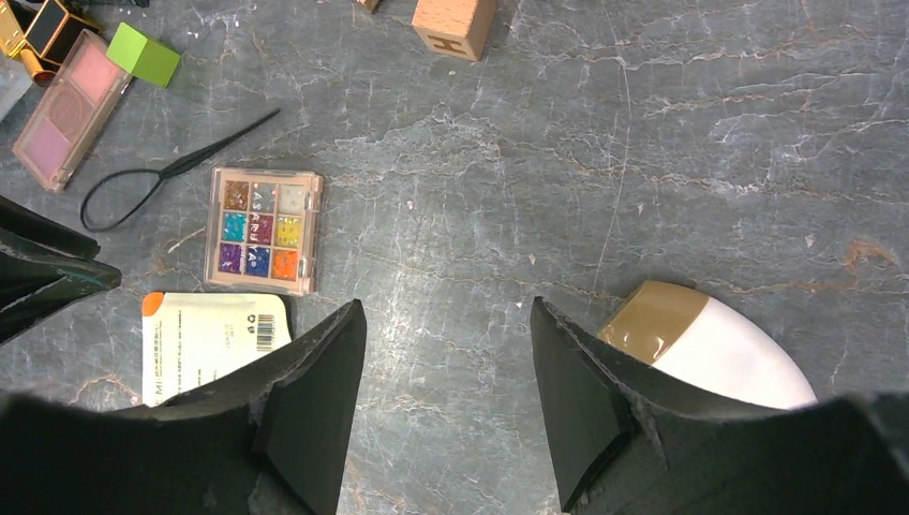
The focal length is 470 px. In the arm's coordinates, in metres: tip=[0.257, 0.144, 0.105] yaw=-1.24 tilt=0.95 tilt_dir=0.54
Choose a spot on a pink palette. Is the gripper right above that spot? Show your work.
Pink palette: pixel (84, 93)
Going straight down, the gripper lands at: (500, 296)
Error right in the image ≈ -0.282 m
Error up in the image ≈ 0.134 m
Image right, in the arm's axes = (cos(yaw), sin(yaw)) = (cos(-1.24), sin(-1.24)) = (0.325, -0.946)
Image up, in the arm's axes = (-sin(yaw), cos(yaw)) = (0.946, 0.325)
Move = error right × image right + error up × image up = -0.282 × (0.325, -0.946) + 0.134 × (0.946, 0.325) = (0.035, 0.310) m
Target = tip + move = (0.257, 0.144) + (0.035, 0.310) = (0.292, 0.454) m
Length of the move = √(0.035² + 0.310²) = 0.312 m
Lined up (within 0.02 m)? 0.312 ≥ 0.02, so no
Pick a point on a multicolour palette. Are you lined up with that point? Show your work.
Multicolour palette: pixel (259, 251)
Going straight down, the gripper lands at: (500, 296)
Error right in the image ≈ -0.144 m
Error up in the image ≈ 0.025 m
Image right, in the arm's axes = (cos(yaw), sin(yaw)) = (cos(-1.24), sin(-1.24)) = (0.325, -0.946)
Image up, in the arm's axes = (-sin(yaw), cos(yaw)) = (0.946, 0.325)
Move = error right × image right + error up × image up = -0.144 × (0.325, -0.946) + 0.025 × (0.946, 0.325) = (-0.023, 0.144) m
Target = tip + move = (0.257, 0.144) + (-0.023, 0.144) = (0.234, 0.288) m
Length of the move = √((-0.023)² + 0.144²) = 0.146 m
Lined up (within 0.02 m)? 0.146 ≥ 0.02, so no
